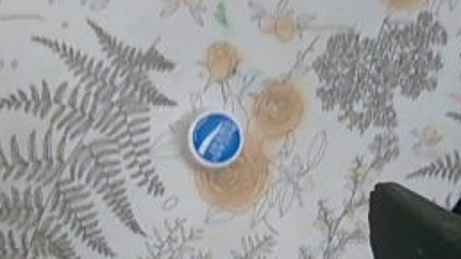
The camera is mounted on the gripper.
From this vantage point, how far off is the blue cap located at (215,140)? I need it in m.
approx. 0.345m

need width of the blue cap located at (215,140)
I need it in m.
approx. 0.028m

